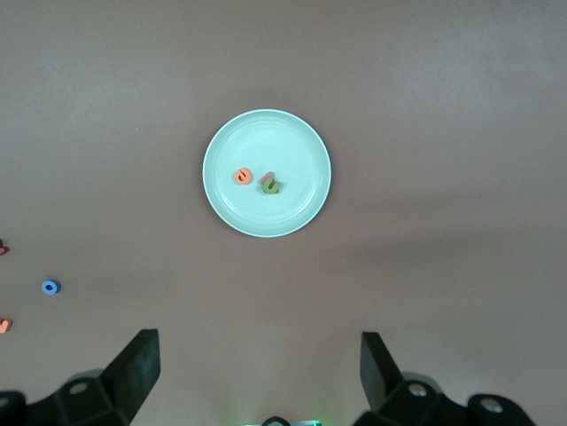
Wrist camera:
**Question:** In the camera's picture, would you move the gripper up or down to point at the green plate at <292, 159>?
**Answer:** up

**Question:** If the end effector travels 0.2 metres straight along where it's pointed, does it stop short of the green plate at <292, 159>? Return a boolean.
**Answer:** True

**Question:** Looking at the image, is the green plate at <292, 159> situated on the gripper's left or right?
**Answer:** right

